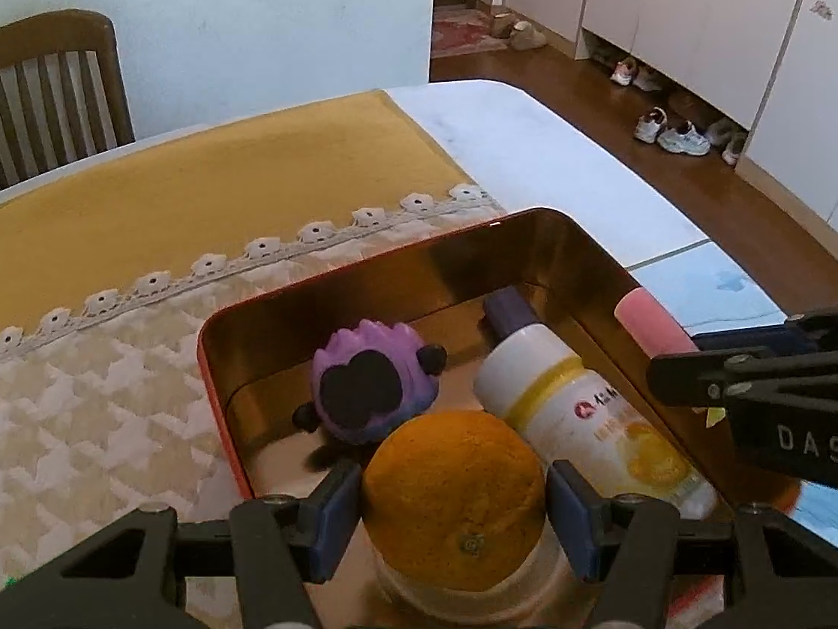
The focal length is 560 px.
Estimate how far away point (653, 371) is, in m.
0.18
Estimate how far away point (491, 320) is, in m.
0.29
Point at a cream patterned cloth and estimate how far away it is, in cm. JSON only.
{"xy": [48, 408], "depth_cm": 24.0}
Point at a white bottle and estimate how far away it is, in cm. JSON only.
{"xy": [573, 397], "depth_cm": 21.1}
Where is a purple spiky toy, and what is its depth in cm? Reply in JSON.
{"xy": [370, 382], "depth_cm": 20.7}
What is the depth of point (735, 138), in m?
1.83
